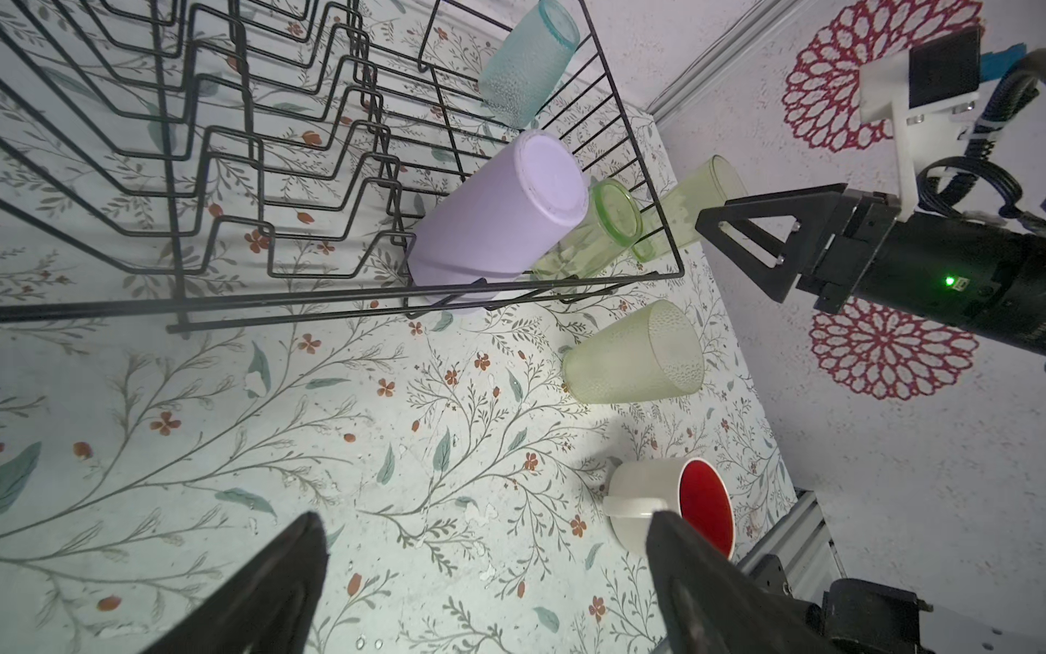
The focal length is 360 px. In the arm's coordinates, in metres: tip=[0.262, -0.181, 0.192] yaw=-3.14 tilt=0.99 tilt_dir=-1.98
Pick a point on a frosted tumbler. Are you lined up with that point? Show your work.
Frosted tumbler: at (640, 362)
Going straight down, the gripper lands at: (338, 511)
Offset right in the image ≈ 0.200 m
Offset up in the image ≈ 0.102 m
Image right, in the arm's axes = (cos(yaw), sin(yaw)) = (cos(-3.14), sin(-3.14)) = (-1.000, -0.002)
Image up, in the arm's axes = (-sin(yaw), cos(yaw)) = (0.002, -1.000)
Move = offset right × image right + offset up × image up = 0.200 × (-1.000, -0.002) + 0.102 × (0.002, -1.000) = (-0.200, -0.102) m
Goal = tip + move = (0.262, -0.181) + (-0.200, -0.102) = (0.062, -0.283) m
Distance to move = √((-0.200)² + (-0.102)²) = 0.225 m
Lined up (within 0.02 m)? 0.225 ≥ 0.02, so no
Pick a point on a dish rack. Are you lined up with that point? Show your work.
Dish rack: at (161, 169)
Going straight down, the gripper lands at: (338, 511)
Offset right in the image ≈ -0.145 m
Offset up in the image ≈ 0.199 m
Image right, in the arm's axes = (cos(yaw), sin(yaw)) = (cos(-3.14), sin(-3.14)) = (-1.000, -0.002)
Image up, in the arm's axes = (-sin(yaw), cos(yaw)) = (0.002, -1.000)
Move = offset right × image right + offset up × image up = -0.145 × (-1.000, -0.002) + 0.199 × (0.002, -1.000) = (0.145, -0.199) m
Goal = tip + move = (0.262, -0.181) + (0.145, -0.199) = (0.407, -0.380) m
Distance to move = √(0.145² + (-0.199)²) = 0.246 m
Lined up (within 0.02 m)? 0.246 ≥ 0.02, so no
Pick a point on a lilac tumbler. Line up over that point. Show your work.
Lilac tumbler: at (492, 228)
Going straight down, the gripper lands at: (338, 511)
Offset right in the image ≈ 0.044 m
Offset up in the image ≈ 0.152 m
Image right, in the arm's axes = (cos(yaw), sin(yaw)) = (cos(-3.14), sin(-3.14)) = (-1.000, -0.002)
Image up, in the arm's axes = (-sin(yaw), cos(yaw)) = (0.002, -1.000)
Move = offset right × image right + offset up × image up = 0.044 × (-1.000, -0.002) + 0.152 × (0.002, -1.000) = (-0.044, -0.152) m
Goal = tip + move = (0.262, -0.181) + (-0.044, -0.152) = (0.218, -0.333) m
Distance to move = √((-0.044)² + (-0.152)²) = 0.158 m
Lined up before the move (within 0.02 m)? 0.158 ≥ 0.02, so no
